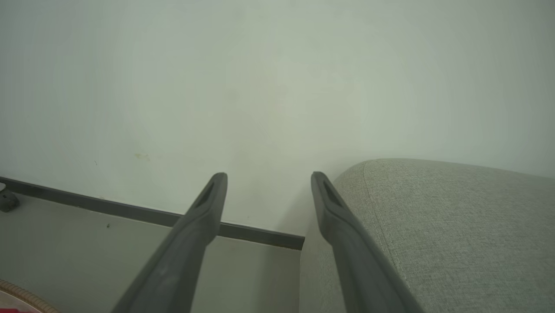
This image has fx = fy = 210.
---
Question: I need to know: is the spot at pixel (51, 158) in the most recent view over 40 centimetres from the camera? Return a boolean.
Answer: true

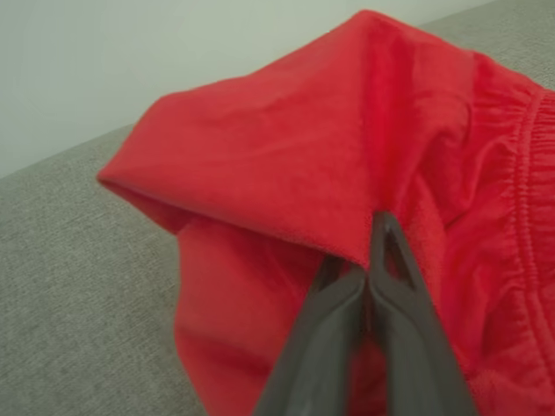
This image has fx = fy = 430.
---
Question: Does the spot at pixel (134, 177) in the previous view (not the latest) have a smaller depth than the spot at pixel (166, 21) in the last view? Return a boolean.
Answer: false

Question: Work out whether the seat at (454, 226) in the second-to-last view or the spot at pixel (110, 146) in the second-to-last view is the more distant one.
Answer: the spot at pixel (110, 146) in the second-to-last view

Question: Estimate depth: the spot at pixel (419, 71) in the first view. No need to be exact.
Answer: 29 centimetres

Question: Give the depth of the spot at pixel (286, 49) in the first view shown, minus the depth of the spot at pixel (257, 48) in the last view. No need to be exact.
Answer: -8 centimetres

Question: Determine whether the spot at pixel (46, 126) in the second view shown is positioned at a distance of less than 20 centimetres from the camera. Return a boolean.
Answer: false

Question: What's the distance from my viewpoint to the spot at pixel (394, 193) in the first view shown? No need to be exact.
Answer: 23 centimetres

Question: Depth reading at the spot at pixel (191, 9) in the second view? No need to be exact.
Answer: 35 centimetres

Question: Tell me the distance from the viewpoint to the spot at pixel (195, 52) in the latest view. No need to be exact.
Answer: 37 centimetres

